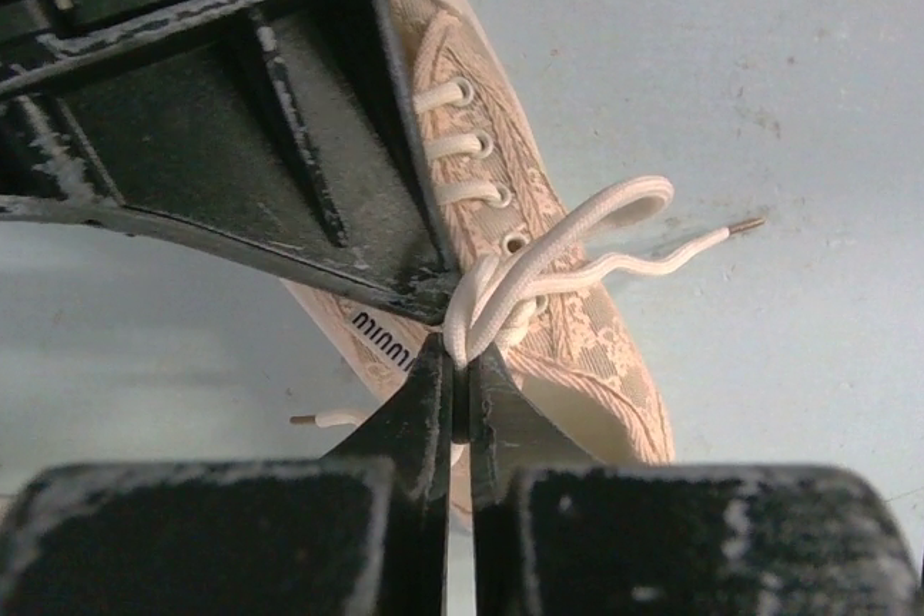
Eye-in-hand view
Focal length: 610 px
Relative to the end effector, the shoe at (573,362) falls on the right.
